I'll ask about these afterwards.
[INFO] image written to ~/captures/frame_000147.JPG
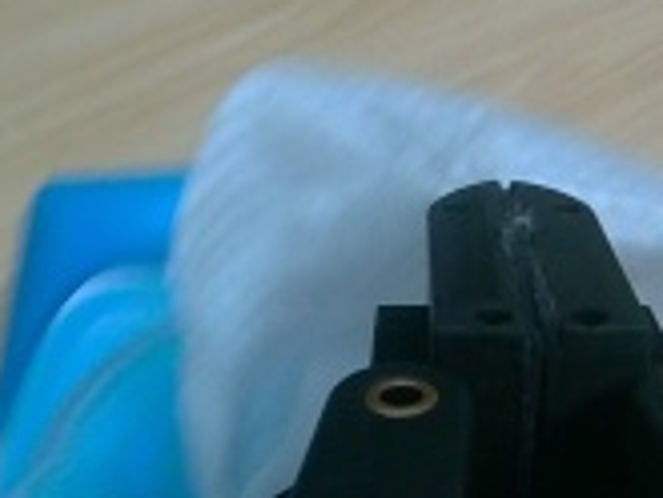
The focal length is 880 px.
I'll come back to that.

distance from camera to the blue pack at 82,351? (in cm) 17 cm
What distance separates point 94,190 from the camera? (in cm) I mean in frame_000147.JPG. 20 cm
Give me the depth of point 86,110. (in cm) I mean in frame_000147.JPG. 31 cm
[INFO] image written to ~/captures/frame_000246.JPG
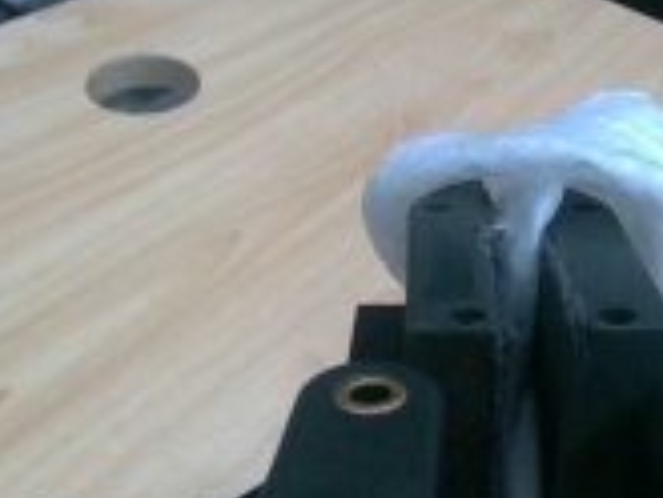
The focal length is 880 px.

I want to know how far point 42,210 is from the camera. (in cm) 34 cm
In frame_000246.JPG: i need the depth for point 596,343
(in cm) 7 cm
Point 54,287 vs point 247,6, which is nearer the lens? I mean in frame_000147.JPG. point 54,287
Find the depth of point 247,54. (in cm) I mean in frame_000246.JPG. 43 cm
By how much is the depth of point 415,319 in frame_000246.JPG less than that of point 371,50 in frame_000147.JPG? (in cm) 24 cm
